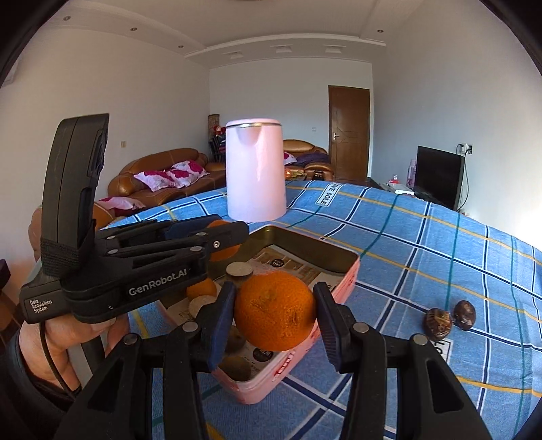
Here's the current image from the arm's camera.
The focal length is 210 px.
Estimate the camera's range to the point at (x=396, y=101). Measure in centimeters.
225.3 centimeters
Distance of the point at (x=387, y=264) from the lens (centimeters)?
28.4 centimeters
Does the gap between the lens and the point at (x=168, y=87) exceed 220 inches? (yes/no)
no
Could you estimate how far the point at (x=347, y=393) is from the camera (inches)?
4.9 inches
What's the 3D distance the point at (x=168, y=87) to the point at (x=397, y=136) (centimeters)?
380.6 centimeters
